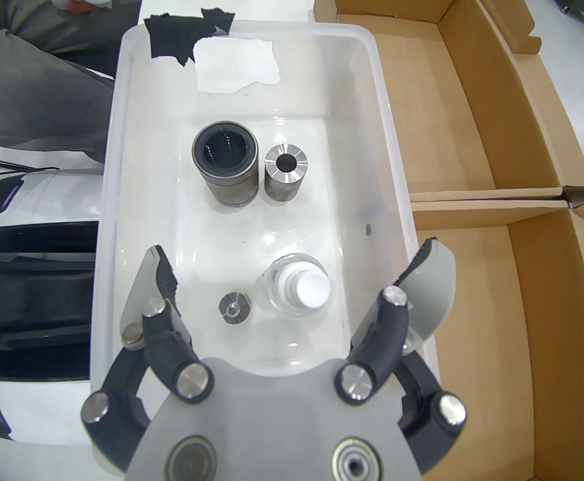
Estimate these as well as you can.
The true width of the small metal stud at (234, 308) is 2.3 cm.
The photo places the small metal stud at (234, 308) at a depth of 16.7 cm.
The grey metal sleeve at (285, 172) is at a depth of 19.1 cm.
